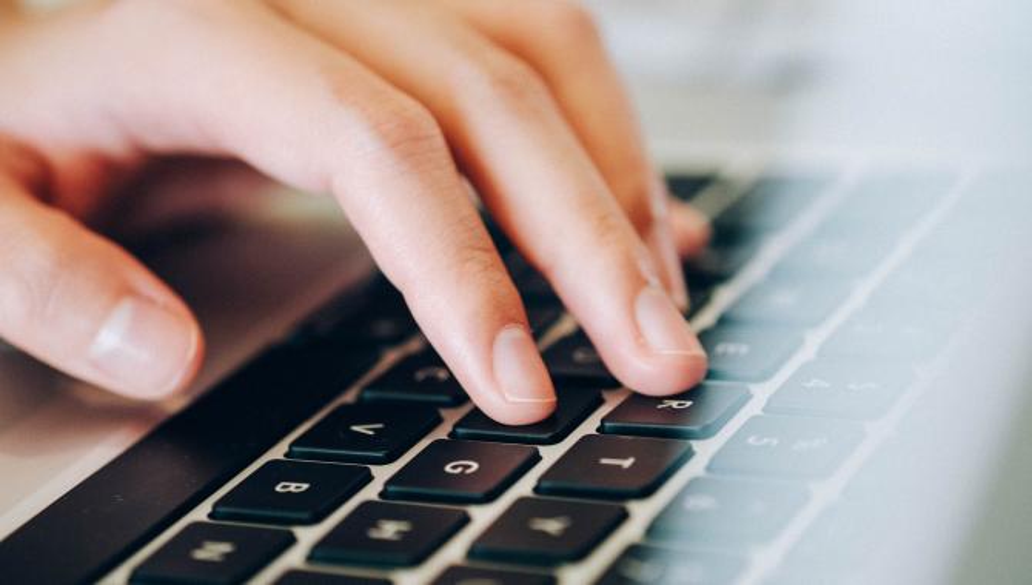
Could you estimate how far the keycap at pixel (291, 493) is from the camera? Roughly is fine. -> Around 26 centimetres.
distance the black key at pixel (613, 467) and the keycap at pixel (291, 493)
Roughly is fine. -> Around 4 centimetres.
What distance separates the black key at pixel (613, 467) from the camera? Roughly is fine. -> Around 26 centimetres.
